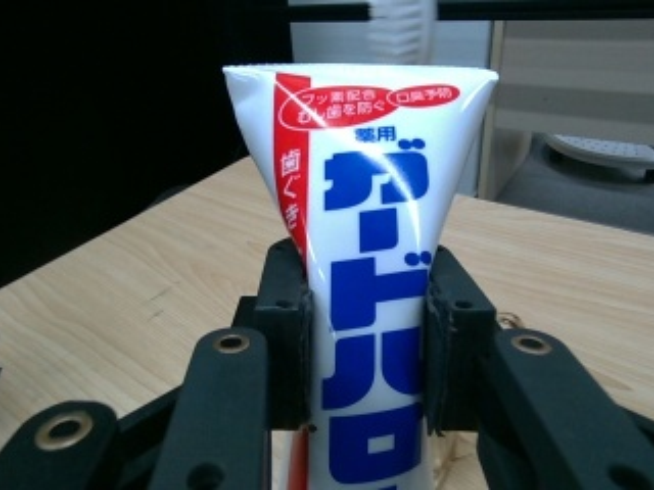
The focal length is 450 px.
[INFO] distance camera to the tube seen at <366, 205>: 82 millimetres
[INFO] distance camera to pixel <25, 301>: 396 millimetres
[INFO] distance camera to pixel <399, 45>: 92 millimetres
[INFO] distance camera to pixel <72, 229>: 1271 millimetres
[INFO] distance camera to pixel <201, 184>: 566 millimetres
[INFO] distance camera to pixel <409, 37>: 91 millimetres
